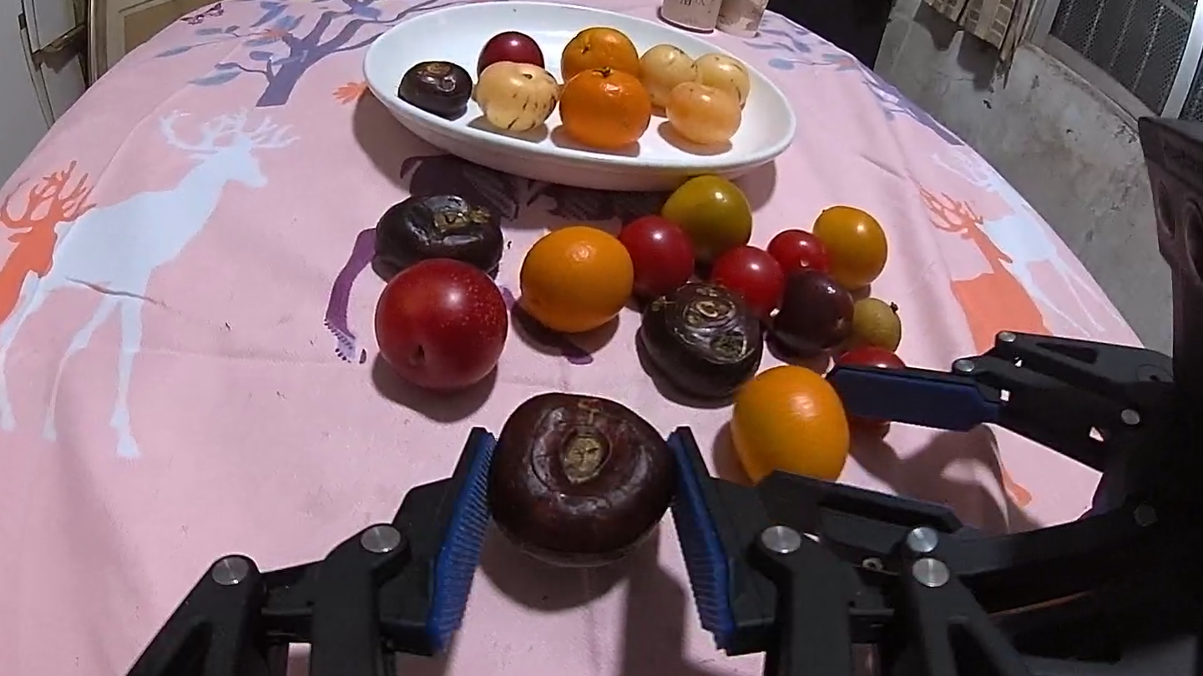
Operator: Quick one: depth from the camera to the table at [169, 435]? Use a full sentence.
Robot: In camera coordinates, the table has a depth of 12.0 cm.
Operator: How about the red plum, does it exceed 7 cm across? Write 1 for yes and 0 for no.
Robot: 0
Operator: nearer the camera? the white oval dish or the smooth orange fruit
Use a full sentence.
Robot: Between the white oval dish and the smooth orange fruit, the one that comes first in depth is the smooth orange fruit.
